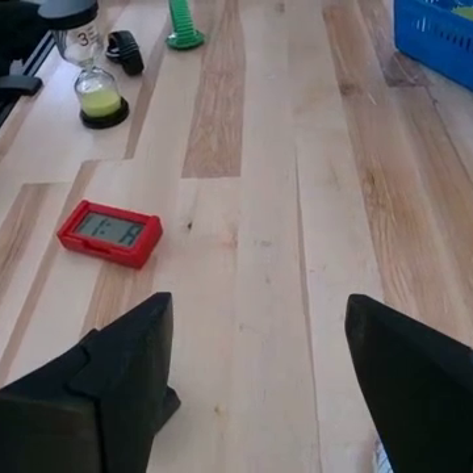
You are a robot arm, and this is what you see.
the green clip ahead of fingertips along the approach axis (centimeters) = 41.8
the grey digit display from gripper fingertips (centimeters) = 19.9
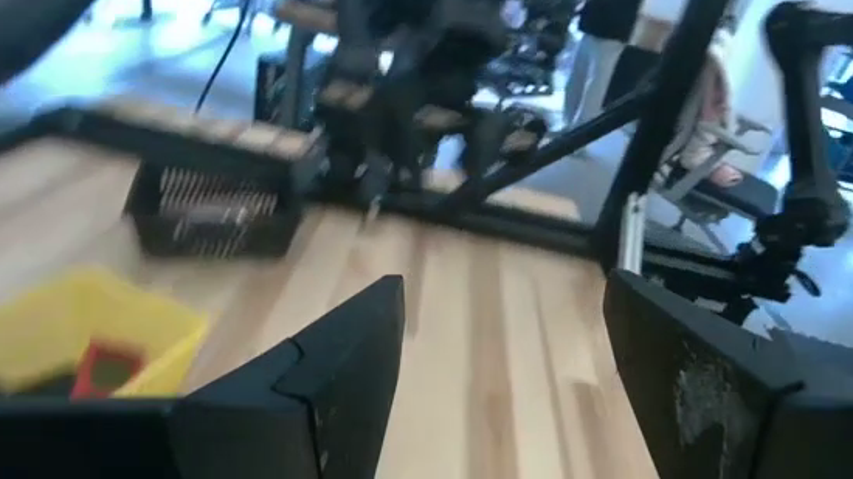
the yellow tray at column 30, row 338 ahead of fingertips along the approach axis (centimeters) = 18.5
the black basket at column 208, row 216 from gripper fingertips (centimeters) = 43.3
